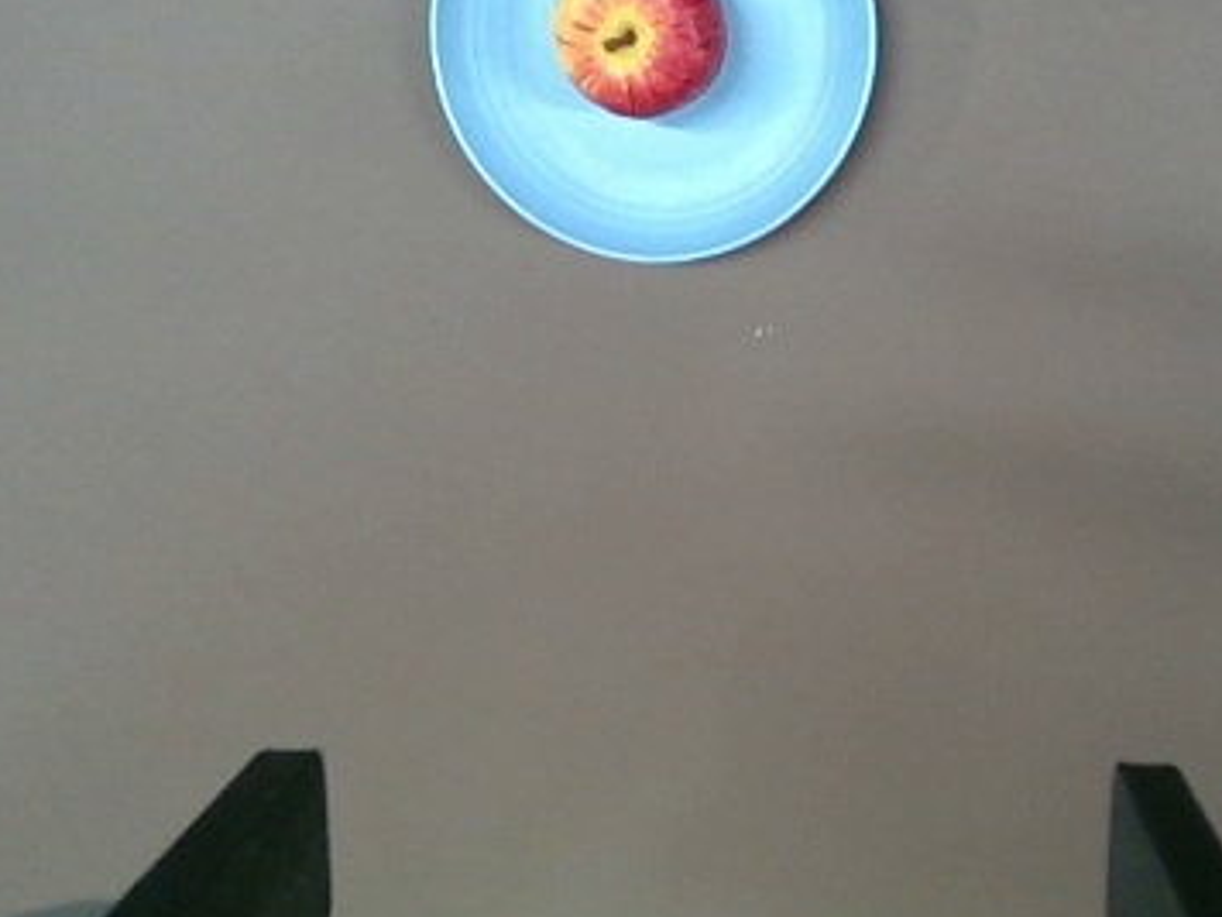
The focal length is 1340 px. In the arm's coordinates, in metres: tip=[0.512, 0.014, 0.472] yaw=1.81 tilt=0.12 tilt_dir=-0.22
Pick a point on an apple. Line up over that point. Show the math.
Apple: pixel (636, 5)
Where the gripper would land: (835, 272)
Gap right in the image: about -0.079 m
Gap up in the image: about 0.123 m
Image right, in the arm's axes = (cos(yaw), sin(yaw)) = (cos(1.81), sin(1.81)) = (-0.237, 0.972)
Image up, in the arm's axes = (-sin(yaw), cos(yaw)) = (-0.972, -0.237)
Move = gap right * image right + gap up * image up = -0.079 * (-0.237, 0.972) + 0.123 * (-0.972, -0.237) = (-0.101, -0.106) m
Target = tip + move = (0.512, 0.014) + (-0.101, -0.106) = (0.411, -0.092) m
Length of the move = sqrt((-0.101)^2 + (-0.106)^2) = 0.146 m
Lined up before moving (within 0.02 m)? 0.146 >= 0.02, so no
